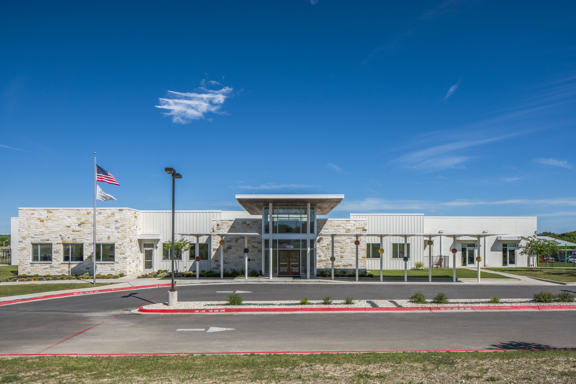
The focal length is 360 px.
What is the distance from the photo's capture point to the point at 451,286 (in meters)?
23.4

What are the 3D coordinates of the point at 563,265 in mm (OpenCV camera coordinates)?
(33105, 8869, 43406)

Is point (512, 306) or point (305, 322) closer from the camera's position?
point (305, 322)

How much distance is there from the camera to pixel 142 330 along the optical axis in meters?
12.6

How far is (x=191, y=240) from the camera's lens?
3225 centimetres

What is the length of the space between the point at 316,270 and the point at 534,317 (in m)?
16.7

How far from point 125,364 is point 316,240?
2248 centimetres

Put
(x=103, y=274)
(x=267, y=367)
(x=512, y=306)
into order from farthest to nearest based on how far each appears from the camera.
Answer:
(x=103, y=274) > (x=512, y=306) > (x=267, y=367)

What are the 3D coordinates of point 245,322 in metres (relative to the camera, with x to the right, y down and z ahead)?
(-1.61, 4.95, 13.74)

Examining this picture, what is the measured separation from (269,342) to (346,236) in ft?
70.4

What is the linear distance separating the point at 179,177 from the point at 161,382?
1086cm

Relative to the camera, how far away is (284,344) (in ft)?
35.3

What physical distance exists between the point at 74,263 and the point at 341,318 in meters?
25.2

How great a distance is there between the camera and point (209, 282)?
83.2 ft

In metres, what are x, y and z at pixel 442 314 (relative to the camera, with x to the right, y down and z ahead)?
(6.44, 5.11, 15.02)

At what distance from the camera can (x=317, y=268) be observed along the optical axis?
3056 cm

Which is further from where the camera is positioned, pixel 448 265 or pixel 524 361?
pixel 448 265

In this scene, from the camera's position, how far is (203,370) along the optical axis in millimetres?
8188

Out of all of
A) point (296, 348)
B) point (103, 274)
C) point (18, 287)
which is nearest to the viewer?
point (296, 348)

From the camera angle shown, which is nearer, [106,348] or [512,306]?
[106,348]

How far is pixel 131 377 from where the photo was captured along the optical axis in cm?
773

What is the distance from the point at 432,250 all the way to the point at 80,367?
121ft

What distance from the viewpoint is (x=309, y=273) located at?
94.1ft
